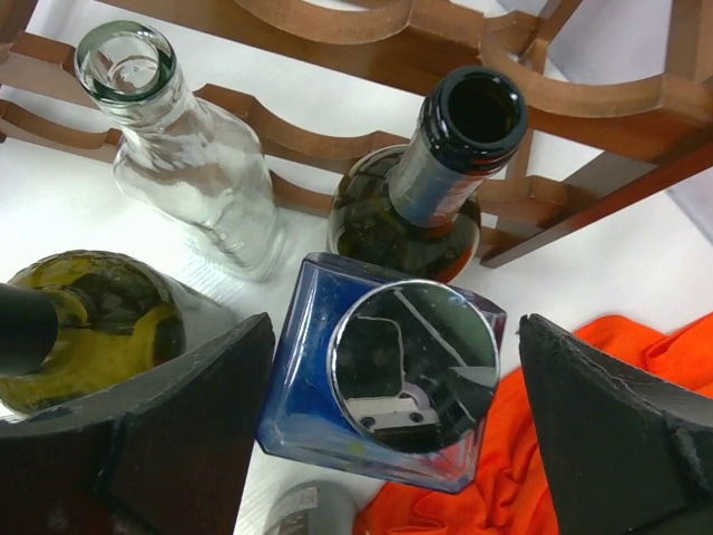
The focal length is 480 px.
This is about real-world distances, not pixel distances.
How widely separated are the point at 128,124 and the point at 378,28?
3.60 inches

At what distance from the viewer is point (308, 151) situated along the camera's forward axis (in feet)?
0.942

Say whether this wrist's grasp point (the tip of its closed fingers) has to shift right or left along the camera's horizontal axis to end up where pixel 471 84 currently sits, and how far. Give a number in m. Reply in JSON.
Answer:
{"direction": "right", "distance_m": 0.019}

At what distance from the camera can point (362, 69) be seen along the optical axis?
188 millimetres

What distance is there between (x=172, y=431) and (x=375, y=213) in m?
0.140

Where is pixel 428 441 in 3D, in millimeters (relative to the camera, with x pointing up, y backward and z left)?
(-39, -107, -16)

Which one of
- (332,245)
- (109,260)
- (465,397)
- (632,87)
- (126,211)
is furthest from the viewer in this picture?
(126,211)

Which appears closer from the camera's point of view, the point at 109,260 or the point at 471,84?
the point at 471,84

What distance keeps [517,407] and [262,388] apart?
1.017 feet

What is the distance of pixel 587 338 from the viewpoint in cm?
40.7

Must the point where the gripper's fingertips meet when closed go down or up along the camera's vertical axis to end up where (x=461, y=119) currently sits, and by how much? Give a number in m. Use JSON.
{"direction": "up", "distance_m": 0.058}

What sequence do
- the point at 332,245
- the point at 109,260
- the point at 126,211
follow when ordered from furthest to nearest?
the point at 126,211 → the point at 332,245 → the point at 109,260

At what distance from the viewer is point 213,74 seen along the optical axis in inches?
16.94

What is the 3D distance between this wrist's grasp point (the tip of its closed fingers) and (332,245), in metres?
0.103

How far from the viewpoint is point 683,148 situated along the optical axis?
17.7 cm

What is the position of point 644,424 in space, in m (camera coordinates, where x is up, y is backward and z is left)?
(-0.023, -0.068, -0.043)

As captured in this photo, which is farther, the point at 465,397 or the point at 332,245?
the point at 332,245

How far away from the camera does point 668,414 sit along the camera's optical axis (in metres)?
0.068

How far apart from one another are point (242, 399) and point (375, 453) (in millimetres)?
36

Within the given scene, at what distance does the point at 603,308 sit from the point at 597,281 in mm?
25

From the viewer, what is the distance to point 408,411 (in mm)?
107

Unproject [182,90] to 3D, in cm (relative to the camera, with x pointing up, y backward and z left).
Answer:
(5.9, -16.5, 5.8)

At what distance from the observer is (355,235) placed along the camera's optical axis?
222mm

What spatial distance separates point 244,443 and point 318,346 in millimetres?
30

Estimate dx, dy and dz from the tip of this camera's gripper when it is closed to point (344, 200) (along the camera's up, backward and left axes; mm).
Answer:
(49, -80, 17)

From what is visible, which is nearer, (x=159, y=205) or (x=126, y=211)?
(x=159, y=205)

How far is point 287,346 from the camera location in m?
0.129
